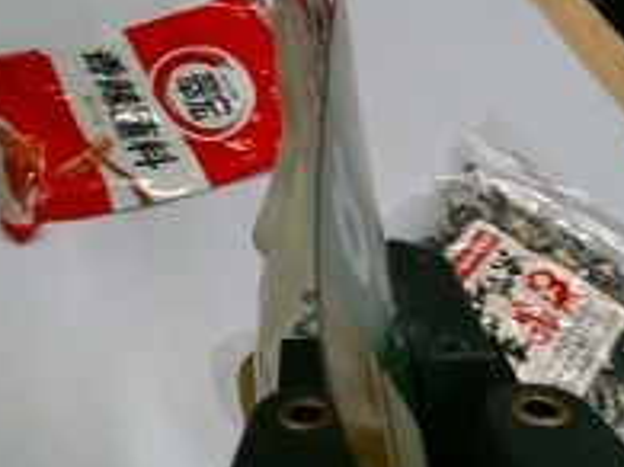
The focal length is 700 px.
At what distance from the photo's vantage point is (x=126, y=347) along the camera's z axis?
1.140 feet

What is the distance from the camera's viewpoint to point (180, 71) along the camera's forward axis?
1.554ft

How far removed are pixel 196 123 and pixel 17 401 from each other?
8.04 inches

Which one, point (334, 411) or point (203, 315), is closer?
point (334, 411)

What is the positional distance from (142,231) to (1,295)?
0.263ft

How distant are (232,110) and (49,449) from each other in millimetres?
236

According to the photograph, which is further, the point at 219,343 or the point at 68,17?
the point at 68,17

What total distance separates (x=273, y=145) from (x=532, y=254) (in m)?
0.168

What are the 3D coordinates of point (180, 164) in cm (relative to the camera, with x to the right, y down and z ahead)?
(-7.9, -4.1, 42.1)

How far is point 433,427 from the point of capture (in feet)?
0.251

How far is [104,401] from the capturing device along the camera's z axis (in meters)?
0.329

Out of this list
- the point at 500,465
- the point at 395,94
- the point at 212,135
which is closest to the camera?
the point at 500,465

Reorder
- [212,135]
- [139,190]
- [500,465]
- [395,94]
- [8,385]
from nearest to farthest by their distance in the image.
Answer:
[500,465], [8,385], [139,190], [212,135], [395,94]

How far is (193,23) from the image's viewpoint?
49.5cm

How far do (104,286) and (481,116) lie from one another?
276 mm

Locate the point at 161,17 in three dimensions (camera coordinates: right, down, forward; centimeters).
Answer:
(-10.7, -15.4, 50.1)

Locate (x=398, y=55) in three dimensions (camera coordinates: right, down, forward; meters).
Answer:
(0.063, -0.130, 0.514)

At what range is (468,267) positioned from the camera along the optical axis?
0.377 m

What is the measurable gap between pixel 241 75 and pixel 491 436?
16.70 inches

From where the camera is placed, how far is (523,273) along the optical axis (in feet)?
1.248

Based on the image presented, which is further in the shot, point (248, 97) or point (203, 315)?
point (248, 97)

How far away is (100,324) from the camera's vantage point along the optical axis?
0.354m

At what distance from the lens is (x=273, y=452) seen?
0.065 metres
